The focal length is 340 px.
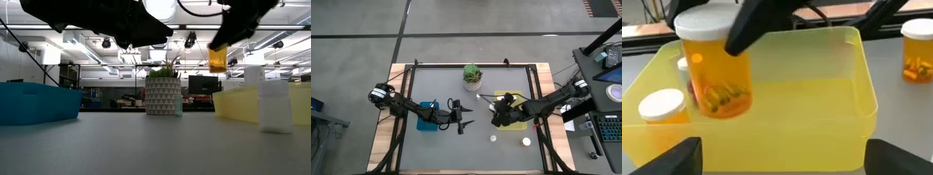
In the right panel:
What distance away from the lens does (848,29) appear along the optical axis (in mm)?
419

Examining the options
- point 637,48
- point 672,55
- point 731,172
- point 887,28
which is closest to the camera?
point 731,172

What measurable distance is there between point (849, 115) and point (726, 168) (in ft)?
0.478

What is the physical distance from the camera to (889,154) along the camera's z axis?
9.3 cm

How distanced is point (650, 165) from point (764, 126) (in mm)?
202

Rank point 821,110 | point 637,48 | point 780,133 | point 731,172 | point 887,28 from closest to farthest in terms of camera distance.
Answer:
1. point 780,133
2. point 731,172
3. point 821,110
4. point 887,28
5. point 637,48

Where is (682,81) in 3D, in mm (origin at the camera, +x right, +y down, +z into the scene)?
(-122, -7, 431)

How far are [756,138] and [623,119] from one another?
14.2 centimetres

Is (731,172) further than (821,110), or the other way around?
(821,110)

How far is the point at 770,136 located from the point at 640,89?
169 millimetres

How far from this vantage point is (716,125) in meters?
0.290

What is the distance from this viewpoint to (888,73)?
0.445 meters

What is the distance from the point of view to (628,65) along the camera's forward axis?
548 millimetres

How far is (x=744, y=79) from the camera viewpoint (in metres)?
0.214

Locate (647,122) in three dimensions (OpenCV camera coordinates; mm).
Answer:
(-123, 33, 315)

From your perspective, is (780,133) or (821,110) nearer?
(780,133)

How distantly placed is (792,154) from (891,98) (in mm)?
160

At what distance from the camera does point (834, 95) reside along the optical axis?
1.355ft

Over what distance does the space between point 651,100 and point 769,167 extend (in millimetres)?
131

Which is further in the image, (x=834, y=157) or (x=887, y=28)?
(x=887, y=28)

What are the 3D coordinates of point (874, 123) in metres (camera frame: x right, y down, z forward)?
(0.077, 0.029, 0.279)

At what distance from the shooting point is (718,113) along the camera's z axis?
216mm

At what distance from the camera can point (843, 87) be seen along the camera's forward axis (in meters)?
0.423
